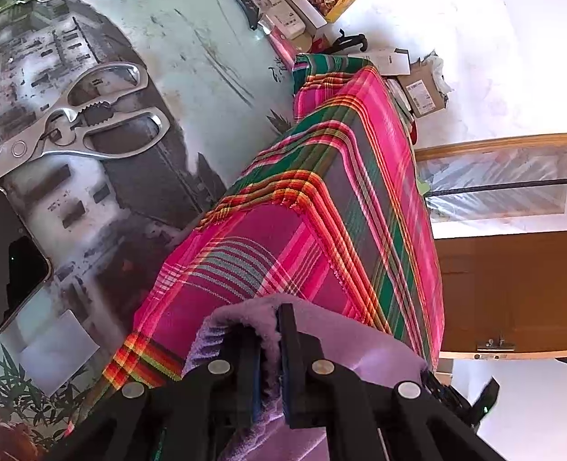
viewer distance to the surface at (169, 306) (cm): 12.0
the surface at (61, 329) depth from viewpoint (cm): 13.9
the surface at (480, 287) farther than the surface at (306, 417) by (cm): 115.2
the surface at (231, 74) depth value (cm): 28.3
